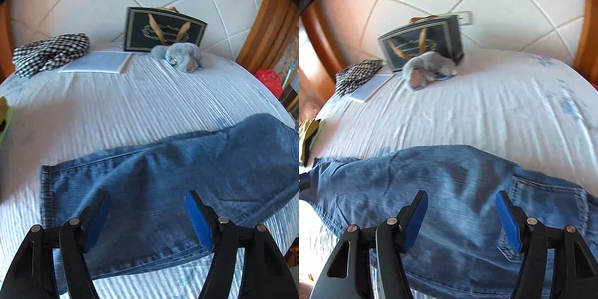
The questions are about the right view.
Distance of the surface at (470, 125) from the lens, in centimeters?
28.7 cm
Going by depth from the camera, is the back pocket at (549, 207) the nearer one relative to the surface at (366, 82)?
yes
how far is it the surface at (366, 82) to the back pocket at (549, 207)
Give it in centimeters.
74.9 cm
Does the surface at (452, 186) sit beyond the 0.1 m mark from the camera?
yes
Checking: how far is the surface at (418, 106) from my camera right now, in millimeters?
351 mm
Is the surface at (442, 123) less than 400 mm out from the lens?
yes
